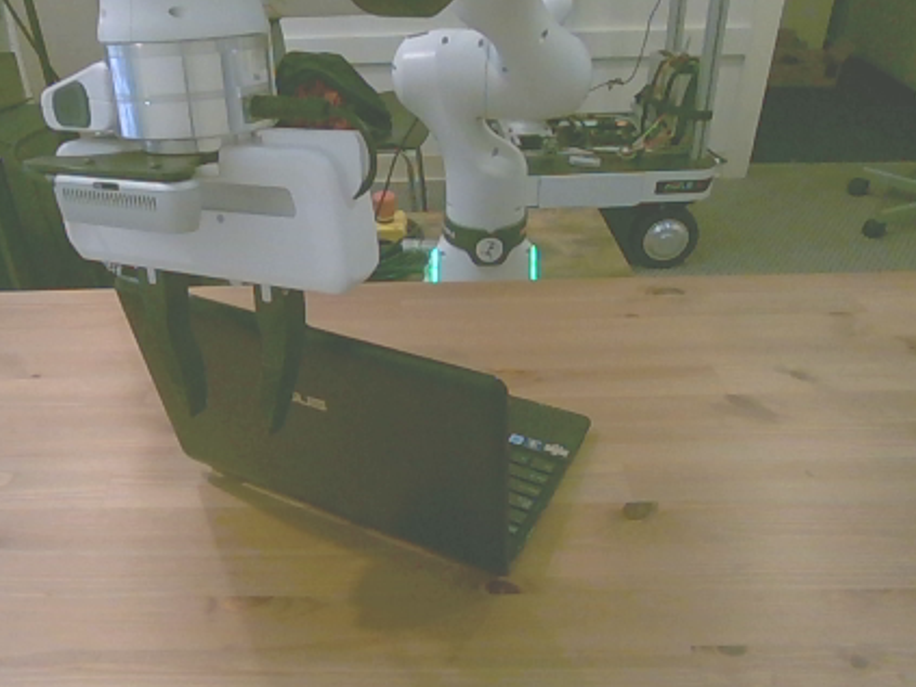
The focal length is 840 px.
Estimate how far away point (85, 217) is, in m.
0.489
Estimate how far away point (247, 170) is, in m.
0.418
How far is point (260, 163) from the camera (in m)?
0.412
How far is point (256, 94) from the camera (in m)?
0.416
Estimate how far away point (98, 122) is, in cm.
43.0
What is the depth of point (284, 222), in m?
0.418
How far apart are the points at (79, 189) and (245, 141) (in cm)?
12.6
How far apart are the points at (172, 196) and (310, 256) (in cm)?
9.2
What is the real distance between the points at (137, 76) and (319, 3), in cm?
11.7
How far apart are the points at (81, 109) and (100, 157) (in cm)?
3.0
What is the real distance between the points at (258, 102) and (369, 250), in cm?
9.1
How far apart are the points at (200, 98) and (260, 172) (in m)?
0.044
